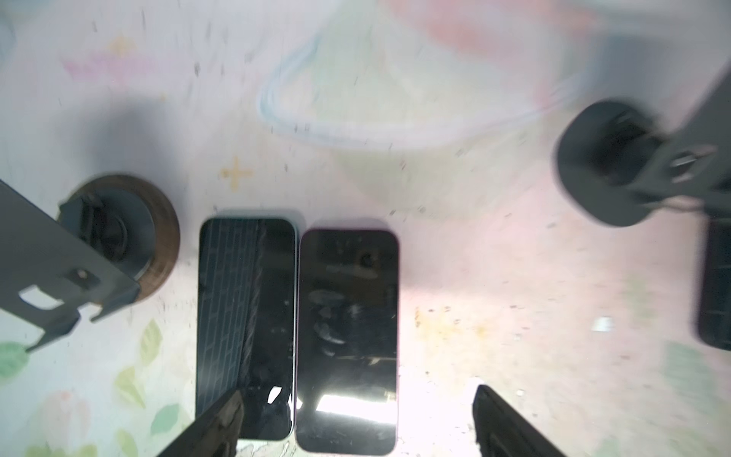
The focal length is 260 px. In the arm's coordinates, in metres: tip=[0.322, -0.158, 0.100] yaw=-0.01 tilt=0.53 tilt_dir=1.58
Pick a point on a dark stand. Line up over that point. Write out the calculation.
Dark stand: at (600, 170)
Going straight down, the gripper lands at: (353, 334)
Error right in the picture ≈ 0.179 m
Error up in the picture ≈ 0.111 m
Picture right, in the arm's axes = (cos(yaw), sin(yaw)) = (cos(-0.01), sin(-0.01)) = (1.000, -0.010)
Picture up, in the arm's axes = (-sin(yaw), cos(yaw)) = (0.010, 1.000)
Move = error right * picture right + error up * picture up = 0.179 * (1.000, -0.010) + 0.111 * (0.010, 1.000) = (0.180, 0.109) m
Target = tip + move = (0.322, -0.158) + (0.180, 0.109) = (0.502, -0.049) m
Distance to move = sqrt(0.180^2 + 0.109^2) = 0.210 m
Already lined up (within 0.02 m)? 0.210 >= 0.02, so no
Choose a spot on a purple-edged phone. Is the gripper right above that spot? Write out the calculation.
Purple-edged phone: at (347, 317)
Going straight down, the gripper lands at: (353, 334)
Error right in the picture ≈ -0.005 m
Error up in the picture ≈ 0.012 m
Picture right, in the arm's axes = (cos(yaw), sin(yaw)) = (cos(-0.01), sin(-0.01)) = (1.000, -0.010)
Picture up, in the arm's axes = (-sin(yaw), cos(yaw)) = (0.010, 1.000)
Move = error right * picture right + error up * picture up = -0.005 * (1.000, -0.010) + 0.012 * (0.010, 1.000) = (-0.005, 0.012) m
Target = tip + move = (0.322, -0.158) + (-0.005, 0.012) = (0.317, -0.146) m
Distance to move = sqrt((-0.005)^2 + 0.012^2) = 0.013 m
Lined up (within 0.02 m)? 0.013 < 0.02, so yes
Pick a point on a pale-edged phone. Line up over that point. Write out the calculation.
Pale-edged phone: at (244, 309)
Going straight down, the gripper lands at: (353, 334)
Error right in the picture ≈ -0.080 m
Error up in the picture ≈ 0.017 m
Picture right, in the arm's axes = (cos(yaw), sin(yaw)) = (cos(-0.01), sin(-0.01)) = (1.000, -0.010)
Picture up, in the arm's axes = (-sin(yaw), cos(yaw)) = (0.010, 1.000)
Move = error right * picture right + error up * picture up = -0.080 * (1.000, -0.010) + 0.017 * (0.010, 1.000) = (-0.080, 0.018) m
Target = tip + move = (0.322, -0.158) + (-0.080, 0.018) = (0.242, -0.140) m
Distance to move = sqrt((-0.080)^2 + 0.018^2) = 0.082 m
Already lined up (within 0.02 m)? 0.082 >= 0.02, so no
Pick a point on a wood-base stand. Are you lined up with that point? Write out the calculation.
Wood-base stand: at (158, 244)
Going straight down, the gripper lands at: (353, 334)
Error right in the picture ≈ -0.145 m
Error up in the picture ≈ 0.062 m
Picture right, in the arm's axes = (cos(yaw), sin(yaw)) = (cos(-0.01), sin(-0.01)) = (1.000, -0.010)
Picture up, in the arm's axes = (-sin(yaw), cos(yaw)) = (0.010, 1.000)
Move = error right * picture right + error up * picture up = -0.145 * (1.000, -0.010) + 0.062 * (0.010, 1.000) = (-0.144, 0.063) m
Target = tip + move = (0.322, -0.158) + (-0.144, 0.063) = (0.178, -0.095) m
Distance to move = sqrt((-0.144)^2 + 0.063^2) = 0.157 m
Lined up (within 0.02 m)? 0.157 >= 0.02, so no
